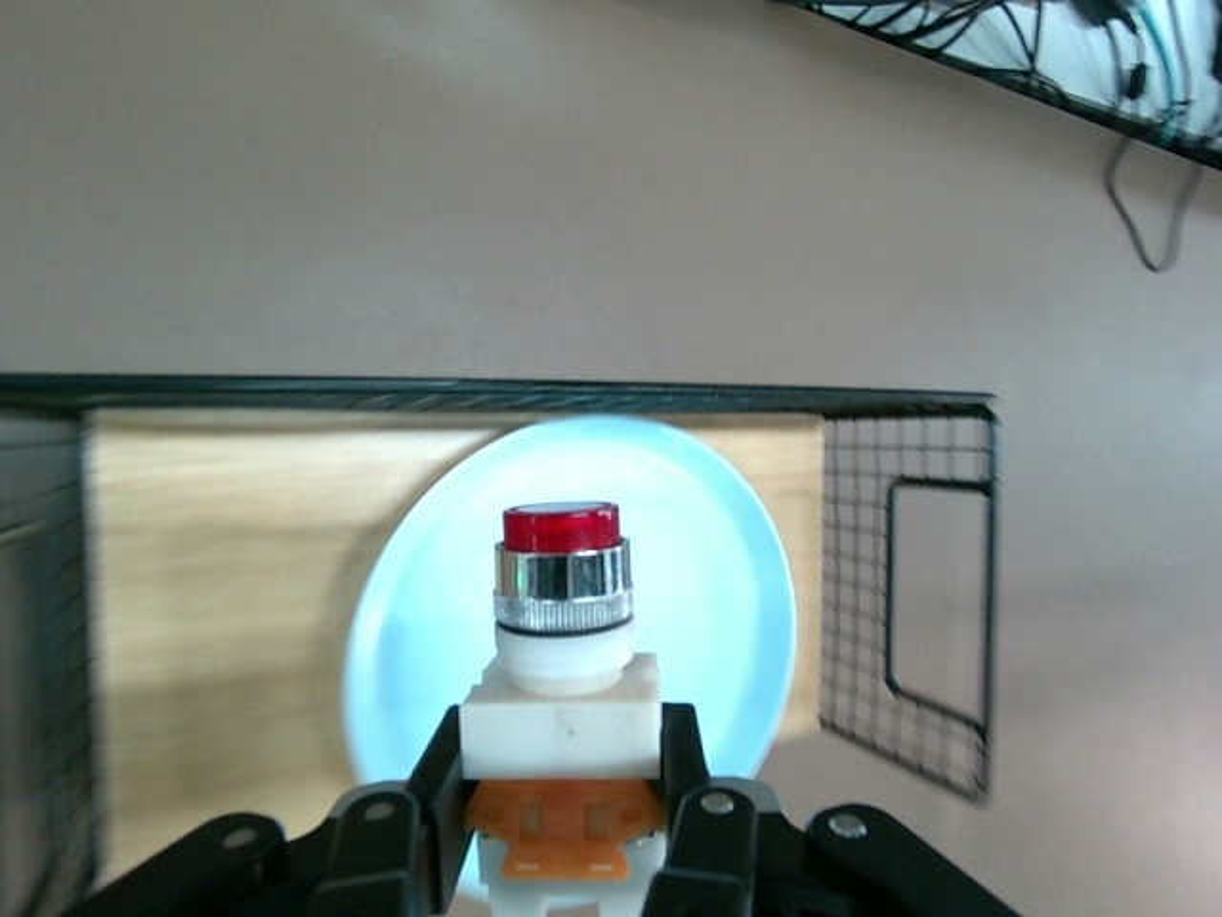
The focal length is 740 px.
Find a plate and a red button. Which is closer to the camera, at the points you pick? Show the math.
Plate: at (711, 572), depth ≈ 33.7 cm
Red button: at (541, 526), depth ≈ 14.3 cm
Depths: 14.3 < 33.7
Answer: red button
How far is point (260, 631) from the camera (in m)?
0.286
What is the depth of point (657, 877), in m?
0.092
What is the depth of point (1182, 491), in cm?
77.6
